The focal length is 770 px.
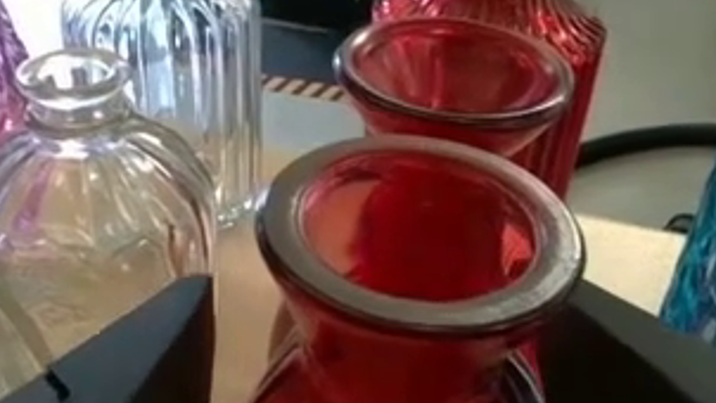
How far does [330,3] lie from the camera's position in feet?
9.535

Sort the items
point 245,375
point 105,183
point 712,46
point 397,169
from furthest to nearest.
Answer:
point 712,46
point 245,375
point 105,183
point 397,169

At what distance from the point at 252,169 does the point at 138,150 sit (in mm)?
68

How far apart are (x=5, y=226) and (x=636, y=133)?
2333 mm

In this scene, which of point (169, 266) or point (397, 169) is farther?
point (169, 266)

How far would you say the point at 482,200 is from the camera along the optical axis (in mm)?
99

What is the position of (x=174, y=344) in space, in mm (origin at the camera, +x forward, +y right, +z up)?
(81, -20, -15)

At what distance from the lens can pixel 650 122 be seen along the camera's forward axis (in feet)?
8.193

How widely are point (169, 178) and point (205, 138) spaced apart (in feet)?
0.122

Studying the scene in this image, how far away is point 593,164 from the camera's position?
2244 millimetres

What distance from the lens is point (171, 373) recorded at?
0.081 meters

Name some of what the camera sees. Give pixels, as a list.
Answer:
- ribbed red glass vase (387,368)

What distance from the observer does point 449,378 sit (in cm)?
8.2

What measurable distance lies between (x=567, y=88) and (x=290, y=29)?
284.7 centimetres

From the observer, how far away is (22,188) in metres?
0.176

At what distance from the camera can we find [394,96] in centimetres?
14.1

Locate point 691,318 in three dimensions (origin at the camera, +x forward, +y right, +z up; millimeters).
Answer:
(177, 74, -26)

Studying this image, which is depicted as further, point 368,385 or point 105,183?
point 105,183
